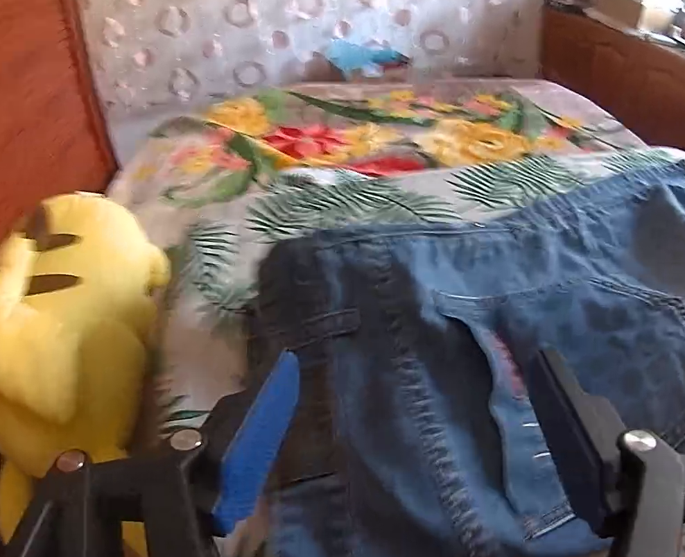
Estimate the distance between the camera and the surface at [391, 111]. No need to be exact. Roughly 1.2 meters
Relative to the camera, is the surface at [115, 10] nearer than the surface at [586, 190]? Yes or no? No
Compared with the surface at [352, 320], is the surface at [160, 229] closer to the camera? Yes or no? No
Depth to the surface at [622, 105], please. No need to be exact. Roughly 1.5 meters
